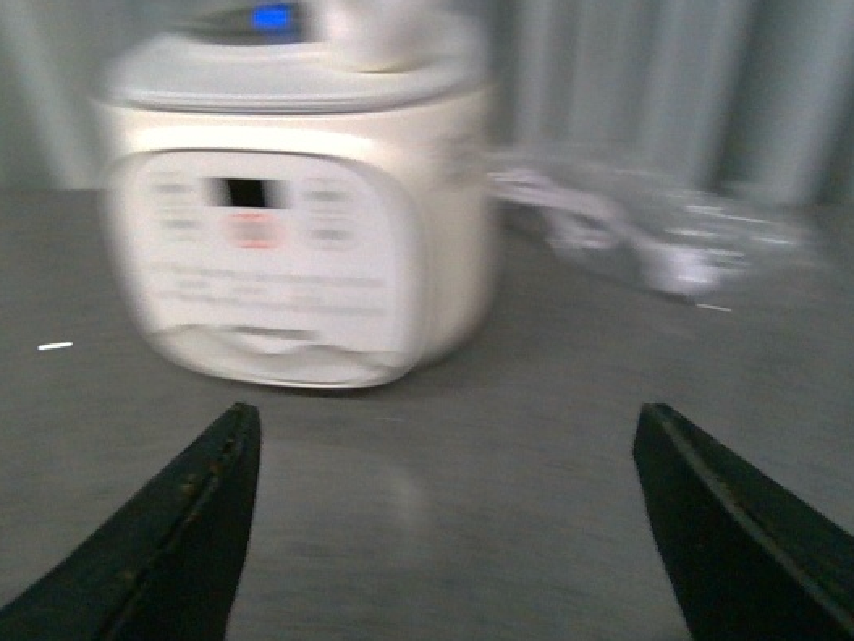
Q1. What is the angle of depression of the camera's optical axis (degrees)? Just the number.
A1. 37

